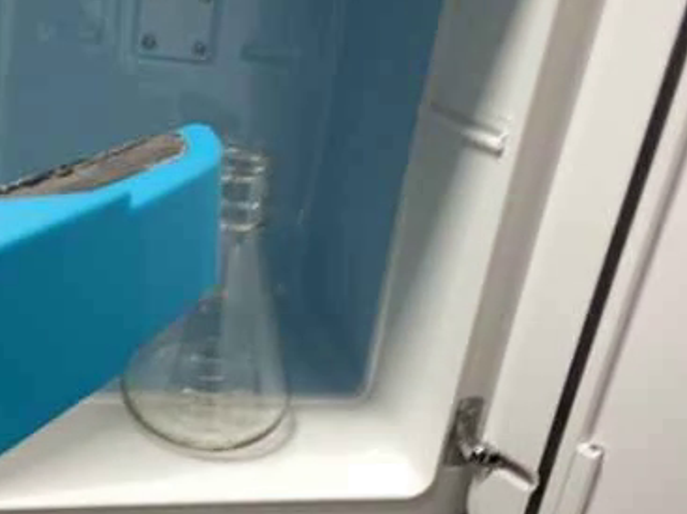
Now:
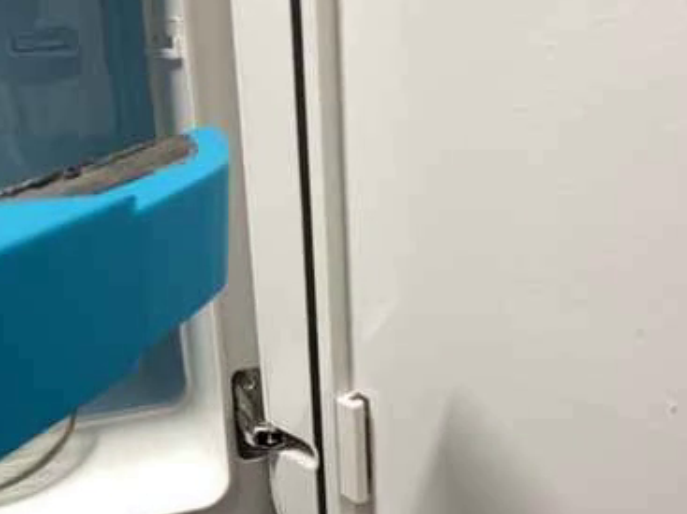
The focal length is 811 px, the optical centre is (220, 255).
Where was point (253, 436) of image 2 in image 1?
[470, 454]
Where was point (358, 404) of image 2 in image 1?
[596, 454]
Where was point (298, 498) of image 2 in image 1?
[498, 506]
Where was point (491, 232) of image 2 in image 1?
out of view
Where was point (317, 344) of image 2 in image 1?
[564, 400]
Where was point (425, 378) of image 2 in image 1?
[675, 453]
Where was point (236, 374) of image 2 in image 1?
[463, 400]
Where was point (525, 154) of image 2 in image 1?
out of view
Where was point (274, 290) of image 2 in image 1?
[532, 349]
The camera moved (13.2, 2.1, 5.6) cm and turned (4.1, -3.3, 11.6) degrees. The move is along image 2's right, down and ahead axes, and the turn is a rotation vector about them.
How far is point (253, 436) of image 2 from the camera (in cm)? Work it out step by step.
Match in image 1: (470, 454)
Lens distortion: small
With the camera's turn undone = (470, 454) rotated by (-4.1, 3.3, -11.6) degrees = (570, 459)
Parallax in x = 570 - 253 = 317 px
Pixels from centre = 570 - 220 = 350 px
Depth = (focal length * move right - pixels from centre * move ahead) / parallax = (811 * 13.2 - 350 * 5.6) / 317 = (10705.2 - 1960) / 317 = 8745.2 / 317 = 27.6 cm
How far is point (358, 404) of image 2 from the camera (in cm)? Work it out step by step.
Match in image 1: (596, 454)
Lens distortion: small
With the camera's turn undone = (596, 454) rotated by (-4.1, 3.3, -11.6) degrees = (702, 434)
Parallax in x = 702 - 358 = 344 px
Pixels from centre = 702 - 220 = 482 px
Depth = (focal length * move right - pixels from centre * move ahead) / parallax = (811 * 13.2 - 482 * 5.6) / 344 = (10705.2 - 2699.2) / 344 = 8006 / 344 = 23.3 cm
